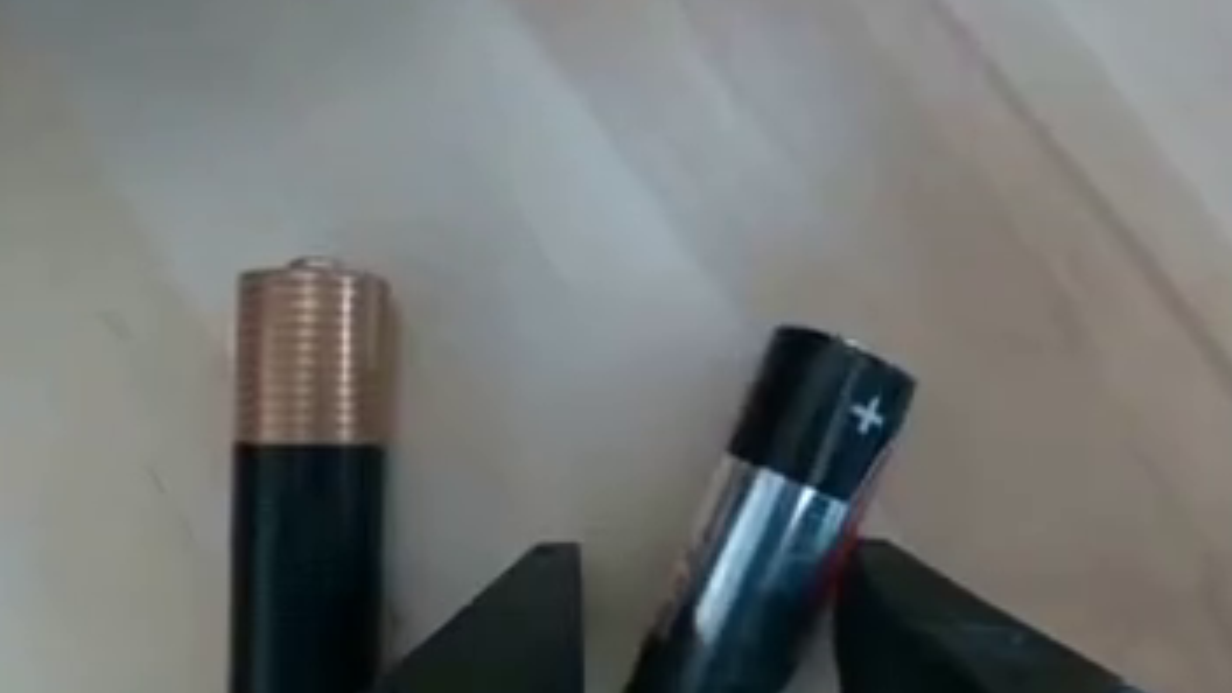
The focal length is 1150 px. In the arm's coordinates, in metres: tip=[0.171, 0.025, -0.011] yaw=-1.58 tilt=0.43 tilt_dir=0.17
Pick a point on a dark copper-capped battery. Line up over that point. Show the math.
Dark copper-capped battery: at (313, 523)
Where the gripper would land: (701, 600)
Offset right in the picture ≈ -0.034 m
Offset up in the picture ≈ 0.007 m
Picture right, in the arm's axes = (cos(yaw), sin(yaw)) = (cos(-1.58), sin(-1.58)) = (-0.009, -1.000)
Picture up, in the arm's axes = (-sin(yaw), cos(yaw)) = (1.000, -0.009)
Move = offset right × picture right + offset up × picture up = -0.034 × (-0.009, -1.000) + 0.007 × (1.000, -0.009) = (0.007, 0.034) m
Goal = tip + move = (0.171, 0.025) + (0.007, 0.034) = (0.178, 0.059) m
Length of the move = √(0.007² + 0.034²) = 0.035 m
Already lined up (within 0.02 m)? 0.035 ≥ 0.02, so no
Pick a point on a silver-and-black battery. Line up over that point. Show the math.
Silver-and-black battery: at (768, 481)
Where the gripper would land: (701, 600)
Offset right in the picture ≈ 0.006 m
Offset up in the picture ≈ 0.011 m
Picture right, in the arm's axes = (cos(yaw), sin(yaw)) = (cos(-1.58), sin(-1.58)) = (-0.009, -1.000)
Picture up, in the arm's axes = (-sin(yaw), cos(yaw)) = (1.000, -0.009)
Move = offset right × picture right + offset up × picture up = 0.006 × (-0.009, -1.000) + 0.011 × (1.000, -0.009) = (0.011, -0.006) m
Goal = tip + move = (0.171, 0.025) + (0.011, -0.006) = (0.182, 0.019) m
Length of the move = √(0.011² + (-0.006)²) = 0.013 m
Already lined up (within 0.02 m)? 0.013 < 0.02, so yes
